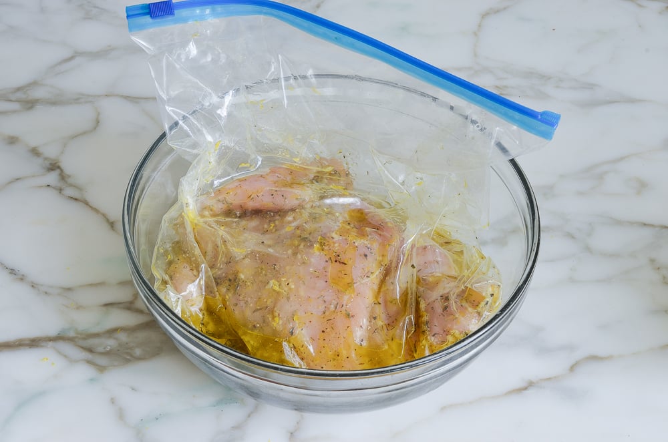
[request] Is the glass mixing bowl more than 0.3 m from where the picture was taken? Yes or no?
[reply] Yes
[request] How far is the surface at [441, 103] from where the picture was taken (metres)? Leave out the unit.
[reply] 0.741
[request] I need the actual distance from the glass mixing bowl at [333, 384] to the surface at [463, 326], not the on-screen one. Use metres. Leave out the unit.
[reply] 0.108
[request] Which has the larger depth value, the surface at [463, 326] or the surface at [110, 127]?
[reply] surface at [110, 127]
